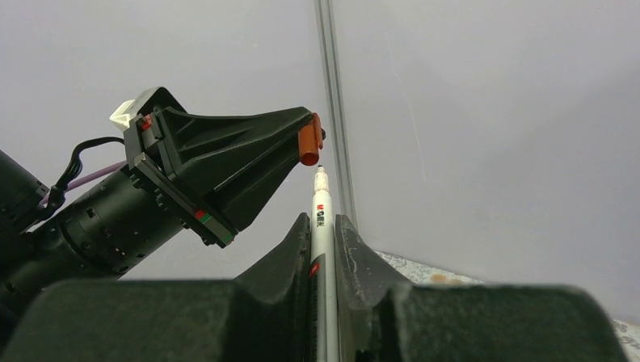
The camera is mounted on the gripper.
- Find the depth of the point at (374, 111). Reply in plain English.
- Approximately 84.7 cm.
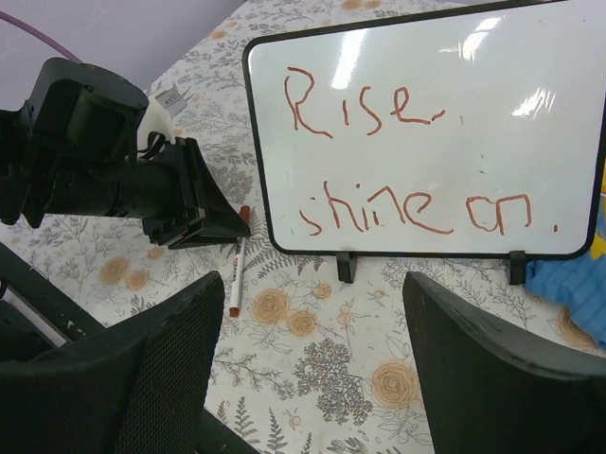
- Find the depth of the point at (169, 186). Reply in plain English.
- Approximately 39.3 cm.
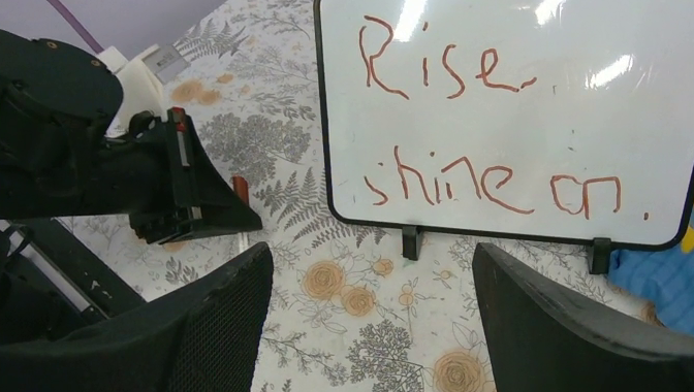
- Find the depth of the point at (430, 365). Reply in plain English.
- Approximately 35.5 cm.
